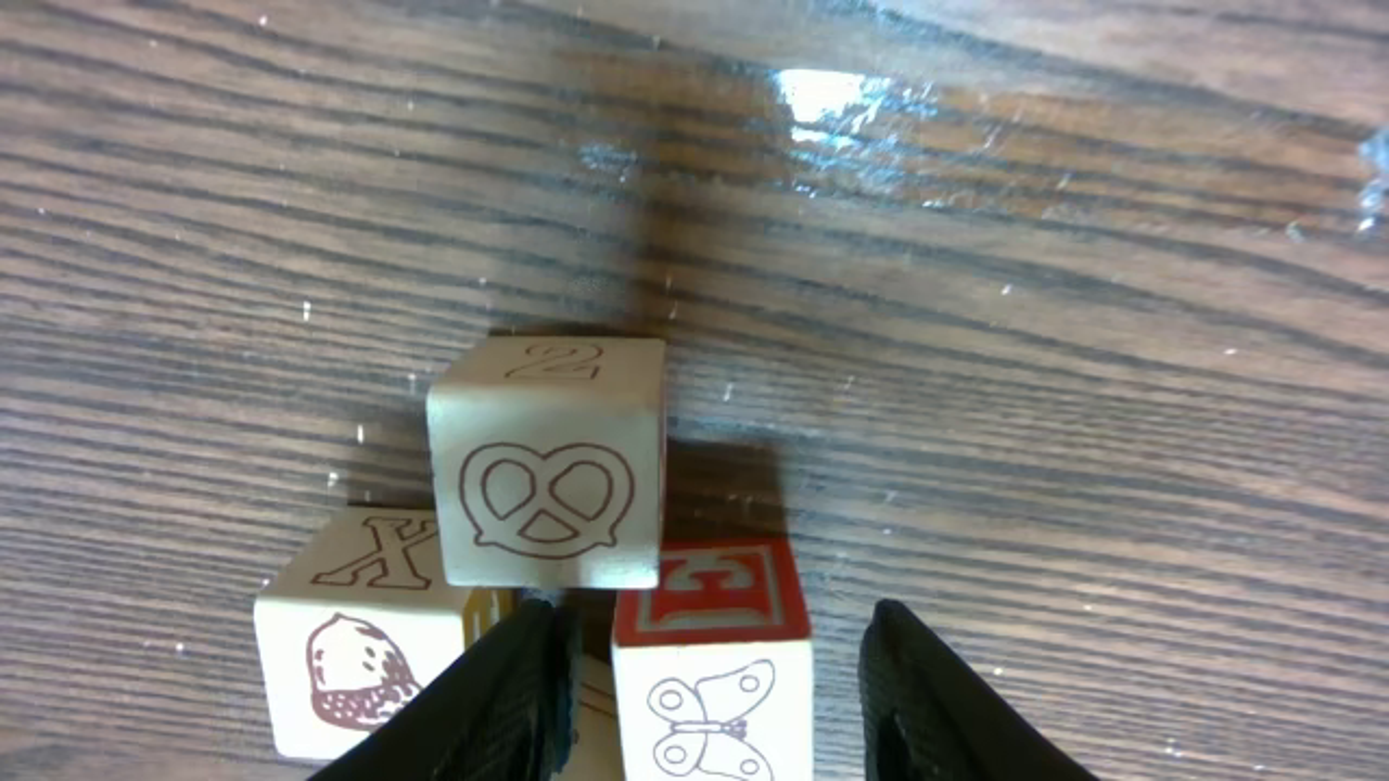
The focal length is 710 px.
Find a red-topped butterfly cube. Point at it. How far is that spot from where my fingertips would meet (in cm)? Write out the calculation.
Where the fingertips would meet: pixel (689, 642), depth ≈ 9.5 cm
Red-topped butterfly cube: pixel (710, 632), depth ≈ 10.4 cm
Ahead = object depth − fingertip depth = 10.4 − 9.5 = 0.9 cm
Right of the fingertips ≈ 0.3 cm
Down from the fingertips ≈ 0.2 cm
Straight-line distance = √(ahead² + right² + down²) = √(0.9² + 0.3² + 0.2²) = 1.0 cm
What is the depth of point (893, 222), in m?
0.112
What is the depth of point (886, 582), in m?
0.133
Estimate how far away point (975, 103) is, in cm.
10.7
